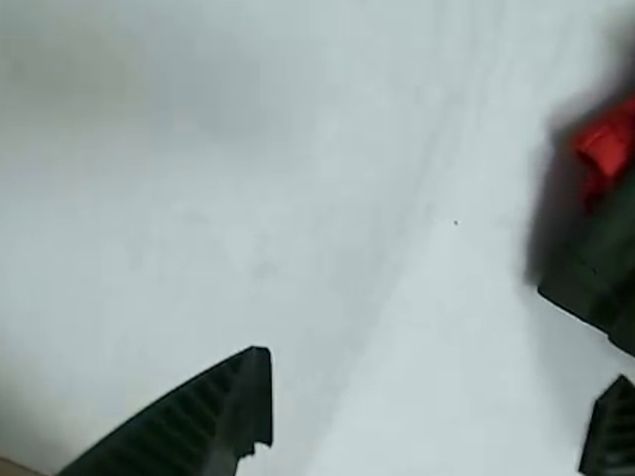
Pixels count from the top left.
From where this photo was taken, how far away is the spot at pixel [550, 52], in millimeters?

219

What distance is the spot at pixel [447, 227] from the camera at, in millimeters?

219

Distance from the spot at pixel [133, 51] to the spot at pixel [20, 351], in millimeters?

93

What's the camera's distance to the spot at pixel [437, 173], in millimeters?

216

